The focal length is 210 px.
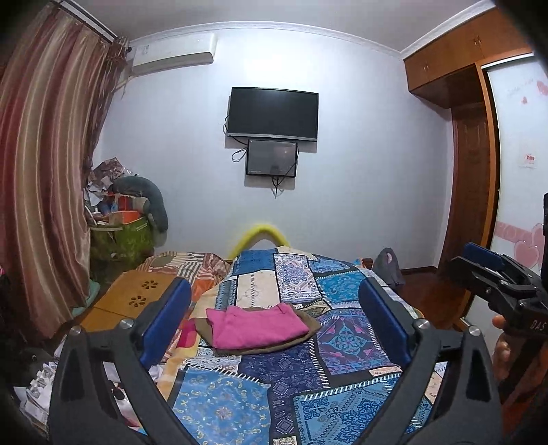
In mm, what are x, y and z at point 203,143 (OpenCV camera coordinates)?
(-591, -647, 1602)

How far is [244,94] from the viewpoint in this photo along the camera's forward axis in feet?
4.82

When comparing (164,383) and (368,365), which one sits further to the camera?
(368,365)

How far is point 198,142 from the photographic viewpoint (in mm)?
1595

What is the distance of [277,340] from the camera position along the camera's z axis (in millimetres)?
486

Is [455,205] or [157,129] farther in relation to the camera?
[455,205]

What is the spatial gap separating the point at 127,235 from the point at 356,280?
149.8 centimetres

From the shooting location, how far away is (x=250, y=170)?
1.61 m

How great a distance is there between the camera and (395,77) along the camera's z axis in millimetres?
1556

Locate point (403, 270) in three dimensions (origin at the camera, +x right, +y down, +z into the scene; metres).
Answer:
(1.457, 0.560, 2.023)

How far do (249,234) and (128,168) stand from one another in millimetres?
1304

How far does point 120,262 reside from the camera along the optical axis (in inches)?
50.18

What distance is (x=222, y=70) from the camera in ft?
4.81

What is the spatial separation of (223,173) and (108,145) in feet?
4.20

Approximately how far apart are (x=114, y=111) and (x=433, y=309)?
355.2 centimetres

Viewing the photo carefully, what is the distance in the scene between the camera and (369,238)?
6.221 ft

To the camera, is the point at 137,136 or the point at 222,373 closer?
the point at 222,373

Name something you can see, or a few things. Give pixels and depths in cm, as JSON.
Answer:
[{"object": "folded brown garment", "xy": [308, 323], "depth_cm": 56.2}, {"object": "blue patterned cover", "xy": [274, 383], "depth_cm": 34.9}]
